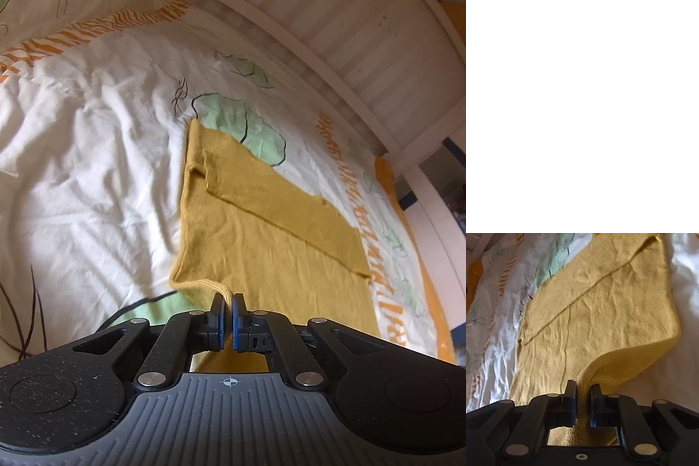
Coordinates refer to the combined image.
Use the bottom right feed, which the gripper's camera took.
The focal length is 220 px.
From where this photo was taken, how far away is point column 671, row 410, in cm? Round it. About 8 centimeters.
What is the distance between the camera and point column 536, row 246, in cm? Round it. About 82 centimeters.
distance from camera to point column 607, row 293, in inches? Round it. About 12 inches.
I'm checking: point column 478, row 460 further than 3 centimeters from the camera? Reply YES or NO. YES.
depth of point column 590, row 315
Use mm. About 325 millimeters.
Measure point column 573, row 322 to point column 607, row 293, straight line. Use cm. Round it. About 8 centimeters.
